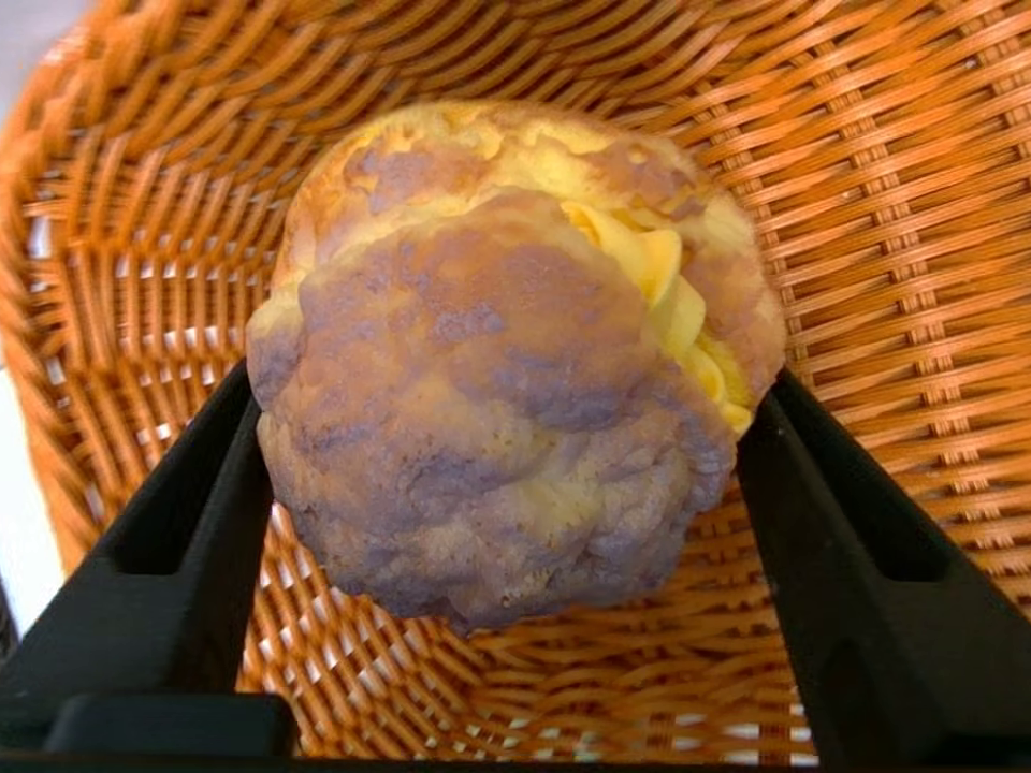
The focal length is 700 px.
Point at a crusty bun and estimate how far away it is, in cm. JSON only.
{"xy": [518, 323], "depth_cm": 7.1}
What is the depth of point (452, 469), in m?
0.075
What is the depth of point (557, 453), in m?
0.077
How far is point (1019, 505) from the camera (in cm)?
12.4
